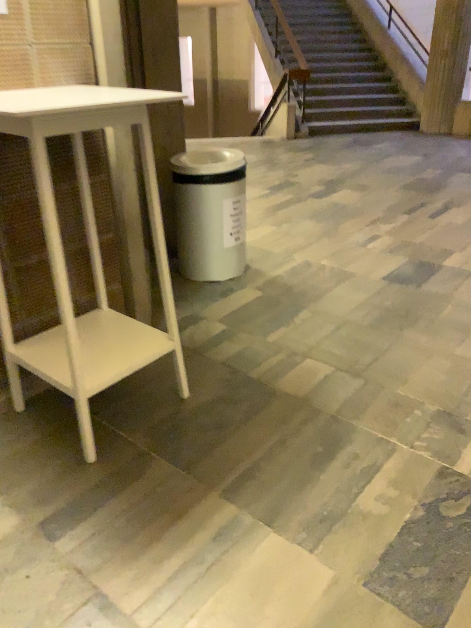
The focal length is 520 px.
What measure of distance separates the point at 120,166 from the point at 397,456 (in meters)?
1.60

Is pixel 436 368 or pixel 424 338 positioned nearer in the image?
pixel 436 368

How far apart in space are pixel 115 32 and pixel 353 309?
1772 millimetres

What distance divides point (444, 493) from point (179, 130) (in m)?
2.57

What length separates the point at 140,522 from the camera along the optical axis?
5.27 feet

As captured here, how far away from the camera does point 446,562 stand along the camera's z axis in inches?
58.0

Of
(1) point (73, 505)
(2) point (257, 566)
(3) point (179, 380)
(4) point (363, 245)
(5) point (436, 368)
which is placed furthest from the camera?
(4) point (363, 245)

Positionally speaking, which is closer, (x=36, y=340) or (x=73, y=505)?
(x=73, y=505)

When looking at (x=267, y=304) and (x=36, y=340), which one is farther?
(x=267, y=304)

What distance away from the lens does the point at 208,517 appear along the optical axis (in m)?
1.62

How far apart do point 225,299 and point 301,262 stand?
737 mm

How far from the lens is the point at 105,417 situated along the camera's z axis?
2.07 metres

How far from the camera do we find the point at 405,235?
3.92 m

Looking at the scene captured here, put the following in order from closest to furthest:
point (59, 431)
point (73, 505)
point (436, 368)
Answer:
point (73, 505), point (59, 431), point (436, 368)

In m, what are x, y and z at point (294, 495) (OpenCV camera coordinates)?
(0.19, 0.61, 1.69)

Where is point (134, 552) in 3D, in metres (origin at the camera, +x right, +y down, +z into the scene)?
(-0.29, 0.71, 1.51)

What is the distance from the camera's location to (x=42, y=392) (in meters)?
2.21

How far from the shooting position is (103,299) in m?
2.26

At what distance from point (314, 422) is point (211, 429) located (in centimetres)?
40

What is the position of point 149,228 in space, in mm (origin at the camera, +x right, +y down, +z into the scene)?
(-355, -331, 2189)

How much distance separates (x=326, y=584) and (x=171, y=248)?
8.24 ft

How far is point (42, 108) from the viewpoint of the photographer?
139 centimetres

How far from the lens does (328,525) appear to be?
5.21ft
